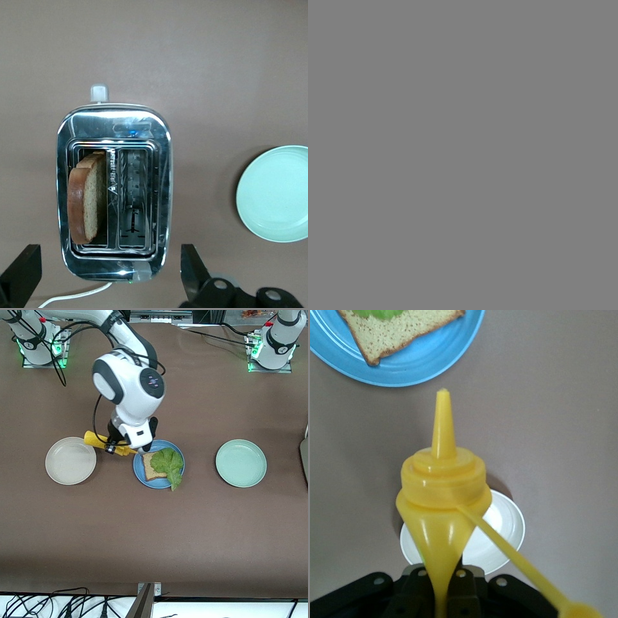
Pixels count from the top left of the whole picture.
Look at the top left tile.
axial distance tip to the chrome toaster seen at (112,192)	166 mm
